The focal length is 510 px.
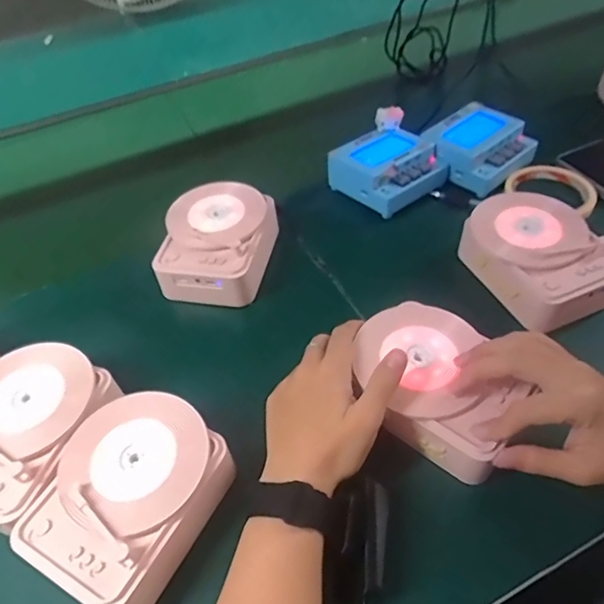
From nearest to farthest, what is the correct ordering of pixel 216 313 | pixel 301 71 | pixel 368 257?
1. pixel 216 313
2. pixel 368 257
3. pixel 301 71

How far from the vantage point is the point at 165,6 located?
1.13 metres

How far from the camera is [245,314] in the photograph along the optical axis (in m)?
0.50

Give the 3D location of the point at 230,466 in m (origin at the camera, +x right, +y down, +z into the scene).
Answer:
(-0.050, 0.116, 0.359)

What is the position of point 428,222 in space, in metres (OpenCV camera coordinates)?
(0.140, -0.088, 0.565)

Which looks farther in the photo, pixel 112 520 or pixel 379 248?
pixel 379 248

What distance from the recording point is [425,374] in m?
0.38

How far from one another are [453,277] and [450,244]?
0.123 feet

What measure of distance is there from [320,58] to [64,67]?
0.55 m

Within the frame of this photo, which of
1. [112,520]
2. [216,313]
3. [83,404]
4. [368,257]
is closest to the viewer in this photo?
[112,520]

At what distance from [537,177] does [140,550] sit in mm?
554

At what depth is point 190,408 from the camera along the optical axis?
1.218ft

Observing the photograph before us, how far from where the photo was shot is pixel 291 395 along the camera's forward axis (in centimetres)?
36.2

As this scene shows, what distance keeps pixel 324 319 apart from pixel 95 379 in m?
0.21

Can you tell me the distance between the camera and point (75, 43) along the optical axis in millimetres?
1088

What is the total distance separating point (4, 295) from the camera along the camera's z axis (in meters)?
0.85

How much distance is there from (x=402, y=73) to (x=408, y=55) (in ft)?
0.10

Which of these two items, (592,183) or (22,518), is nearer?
(22,518)

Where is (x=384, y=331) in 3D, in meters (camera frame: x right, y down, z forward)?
(0.066, 0.023, 0.404)

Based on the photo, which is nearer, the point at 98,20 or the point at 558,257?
the point at 558,257

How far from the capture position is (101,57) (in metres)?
1.09

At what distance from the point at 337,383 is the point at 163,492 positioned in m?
0.14

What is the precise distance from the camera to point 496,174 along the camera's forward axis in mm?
555
